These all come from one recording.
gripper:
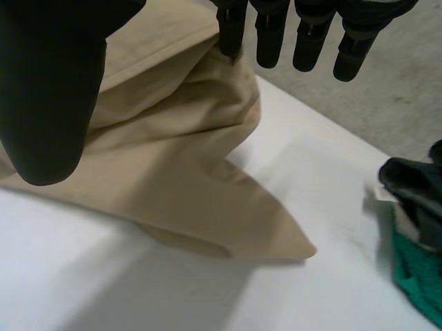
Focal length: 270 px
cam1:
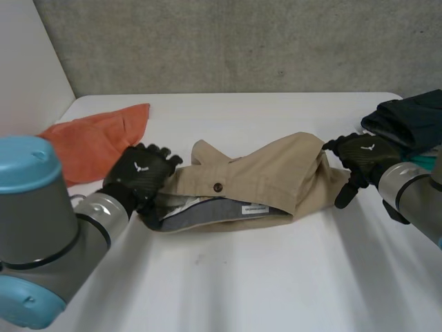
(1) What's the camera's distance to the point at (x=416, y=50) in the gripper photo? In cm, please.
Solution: 51.2
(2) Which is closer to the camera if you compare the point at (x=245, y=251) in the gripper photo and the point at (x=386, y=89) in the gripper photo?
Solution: point at (x=245, y=251) in the gripper photo
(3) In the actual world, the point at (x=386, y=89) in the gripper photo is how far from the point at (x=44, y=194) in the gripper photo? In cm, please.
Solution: 62.5
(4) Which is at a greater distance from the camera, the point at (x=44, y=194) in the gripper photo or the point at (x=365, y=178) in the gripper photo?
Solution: point at (x=365, y=178) in the gripper photo
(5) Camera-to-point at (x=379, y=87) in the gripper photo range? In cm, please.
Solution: 56.3
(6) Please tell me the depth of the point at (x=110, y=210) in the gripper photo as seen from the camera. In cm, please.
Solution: 28.3
